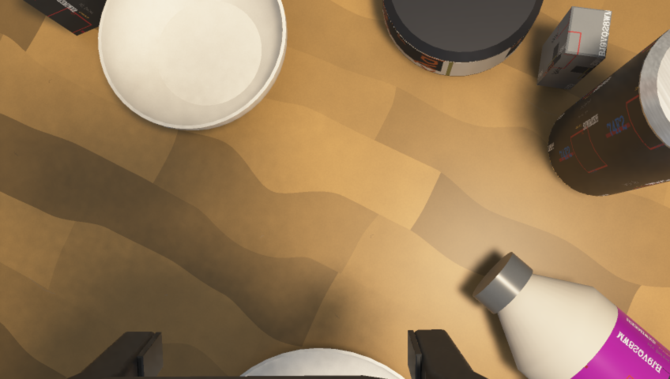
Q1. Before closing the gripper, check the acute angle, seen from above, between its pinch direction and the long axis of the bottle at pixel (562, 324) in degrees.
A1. 42

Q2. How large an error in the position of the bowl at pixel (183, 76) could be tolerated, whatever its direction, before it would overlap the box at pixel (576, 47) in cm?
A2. 14

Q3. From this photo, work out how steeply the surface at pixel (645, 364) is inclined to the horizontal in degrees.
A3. 27

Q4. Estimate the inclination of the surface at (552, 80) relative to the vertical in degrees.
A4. 0

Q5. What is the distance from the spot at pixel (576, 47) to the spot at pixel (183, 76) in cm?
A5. 22

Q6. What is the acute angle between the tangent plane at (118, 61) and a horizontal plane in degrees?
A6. 67

